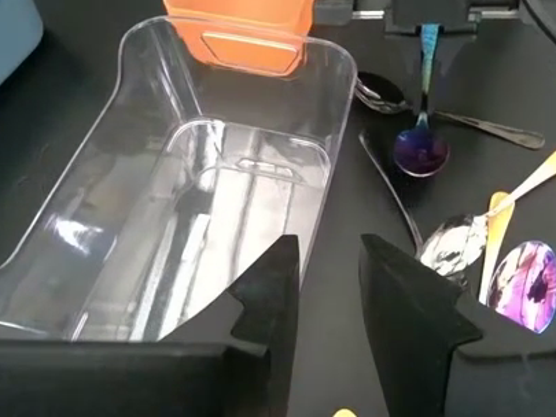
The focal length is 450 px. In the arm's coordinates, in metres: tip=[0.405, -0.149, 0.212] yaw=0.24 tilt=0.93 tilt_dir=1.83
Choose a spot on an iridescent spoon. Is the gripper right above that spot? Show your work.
Iridescent spoon: pixel (420, 148)
Where the gripper would land: (309, 387)
Gap right in the picture ≈ 0.094 m
Gap up in the picture ≈ 0.171 m
Picture right, in the arm's axes = (cos(yaw), sin(yaw)) = (cos(0.24), sin(0.24)) = (0.971, 0.238)
Picture up, in the arm's axes = (-sin(yaw), cos(yaw)) = (-0.238, 0.971)
Move = gap right * picture right + gap up * picture up = 0.094 * (0.971, 0.238) + 0.171 * (-0.238, 0.971) = (0.051, 0.188) m
Goal = tip + move = (0.405, -0.149) + (0.051, 0.188) = (0.456, 0.039) m
Distance to move = sqrt(0.051^2 + 0.188^2) = 0.195 m
Lined up (within 0.02 m)? 0.195 >= 0.02, so no
